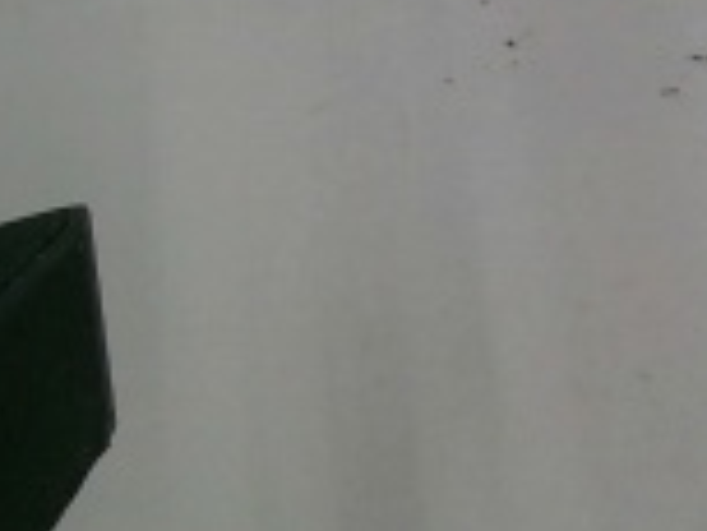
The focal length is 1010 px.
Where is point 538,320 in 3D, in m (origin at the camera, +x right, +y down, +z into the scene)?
(0.042, 0.012, 0.224)

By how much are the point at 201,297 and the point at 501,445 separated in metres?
0.072

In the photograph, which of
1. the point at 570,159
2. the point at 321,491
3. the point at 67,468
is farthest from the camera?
the point at 570,159

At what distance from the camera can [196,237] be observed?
229 mm

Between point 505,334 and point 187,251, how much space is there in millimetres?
72

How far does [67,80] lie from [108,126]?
0.050 feet

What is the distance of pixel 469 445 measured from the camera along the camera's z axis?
21.6 centimetres

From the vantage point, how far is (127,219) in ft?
0.754

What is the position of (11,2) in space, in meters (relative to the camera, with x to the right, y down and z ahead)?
(-0.080, -0.062, 0.244)

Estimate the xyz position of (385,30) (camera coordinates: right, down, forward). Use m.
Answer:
(0.008, -0.058, 0.243)

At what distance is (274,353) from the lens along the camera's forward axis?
22.2 cm

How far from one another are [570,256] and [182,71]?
0.100 metres

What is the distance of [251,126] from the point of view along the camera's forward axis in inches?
9.29

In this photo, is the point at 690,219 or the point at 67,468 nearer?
the point at 67,468

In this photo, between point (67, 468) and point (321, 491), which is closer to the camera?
point (67, 468)

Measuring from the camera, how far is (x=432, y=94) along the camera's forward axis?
23.9 cm

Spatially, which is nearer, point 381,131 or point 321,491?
point 321,491

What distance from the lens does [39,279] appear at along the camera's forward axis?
8.6cm

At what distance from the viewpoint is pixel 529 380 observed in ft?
0.721

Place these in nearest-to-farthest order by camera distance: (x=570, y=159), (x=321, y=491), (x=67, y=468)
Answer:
(x=67, y=468) → (x=321, y=491) → (x=570, y=159)

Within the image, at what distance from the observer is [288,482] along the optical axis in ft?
0.703

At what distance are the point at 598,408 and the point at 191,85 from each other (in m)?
0.119

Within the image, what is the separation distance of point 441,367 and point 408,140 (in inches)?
2.12
